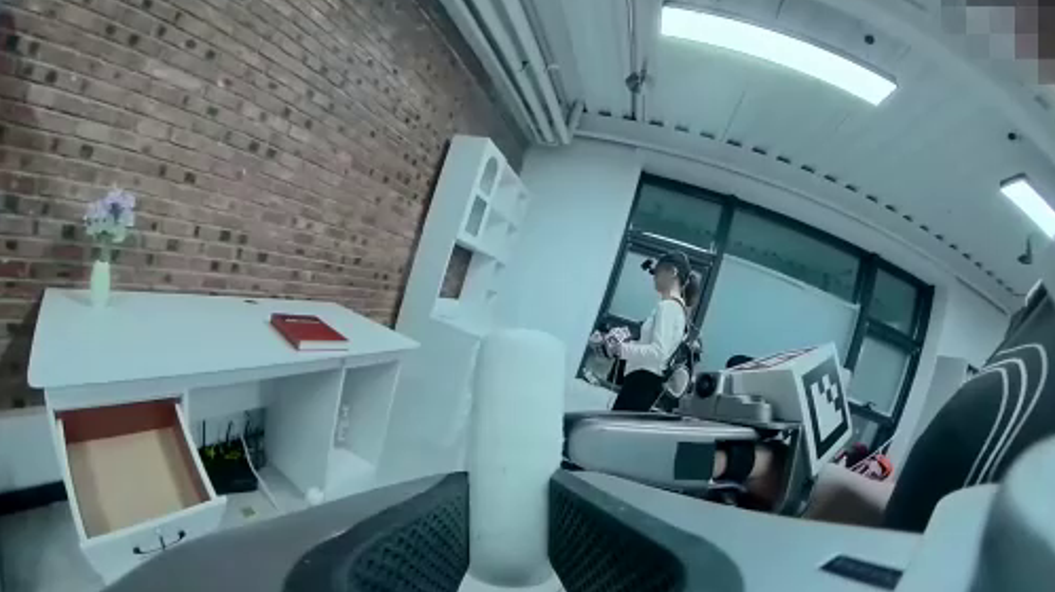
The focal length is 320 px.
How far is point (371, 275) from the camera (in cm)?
191.1
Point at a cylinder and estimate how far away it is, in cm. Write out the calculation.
Location: (510, 449)
Opposite edges: (468, 453), (559, 461)
Apparent size = √((559 - 468)² + (461 - 453)²) = 91 px
Actual size ≈ 2.9 cm
Depth = focal length · actual size / apparent size = 320 · 2.9 / 91 = 10.2 cm
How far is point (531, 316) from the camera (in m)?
3.241
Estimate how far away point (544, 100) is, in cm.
239.2
